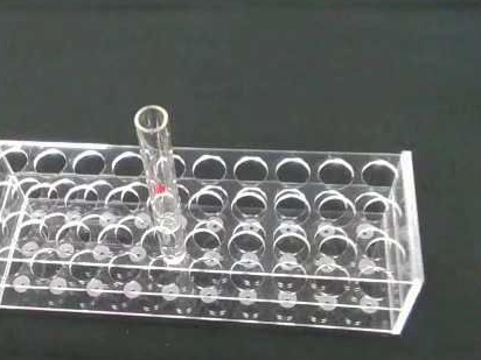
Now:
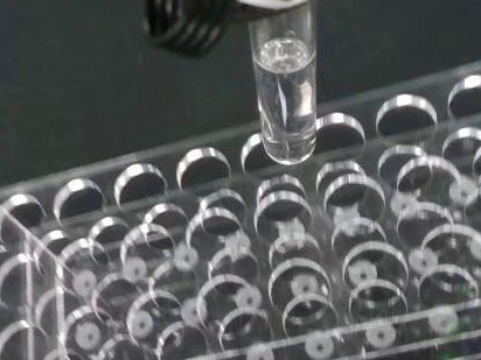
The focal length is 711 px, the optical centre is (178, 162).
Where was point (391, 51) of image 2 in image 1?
[283, 128]
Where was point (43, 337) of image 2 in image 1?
[3, 236]
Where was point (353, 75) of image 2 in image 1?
[254, 135]
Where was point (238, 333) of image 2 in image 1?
[124, 271]
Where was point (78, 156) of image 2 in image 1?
[59, 135]
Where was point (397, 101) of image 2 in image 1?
[253, 155]
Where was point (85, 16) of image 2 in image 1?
[95, 43]
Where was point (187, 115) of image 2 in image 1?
hidden
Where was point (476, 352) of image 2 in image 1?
[260, 320]
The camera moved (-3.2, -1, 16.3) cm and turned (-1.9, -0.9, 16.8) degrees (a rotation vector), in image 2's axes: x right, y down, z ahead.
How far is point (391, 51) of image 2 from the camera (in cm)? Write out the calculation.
In image 1: (283, 128)
Lens distortion: small
With the camera's turn undone = (283, 128) rotated by (1.9, 0.9, -16.8) degrees = (277, 74)
Shift in x = 277 - 391 = -114 px
Pixels from centre = 277 - 178 = 99 px
Depth = (focal length · move right - pixels from centre · move ahead) / shift = (711 · (-3.2) - 99 · 16.3) / (-114) = (-2275.2 - 1613.7) / (-114) = -3888.9 / (-114) = 34.1 cm
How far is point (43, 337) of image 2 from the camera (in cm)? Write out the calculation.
In image 1: (3, 236)
Lens distortion: small
With the camera's turn undone = (3, 236) rotated by (1.9, 0.9, -16.8) degrees = (40, 258)
Shift in y = 258 - 337 = -79 px
Pixels from centre = 258 - 162 = 96 px
Depth = (focal length · move down - pixels from centre · move ahead) / shift = (711 · (-1) - 96 · 16.3) / (-79) = (-711 - 1564.8) / (-79) = -2275.8 / (-79) = 28.8 cm
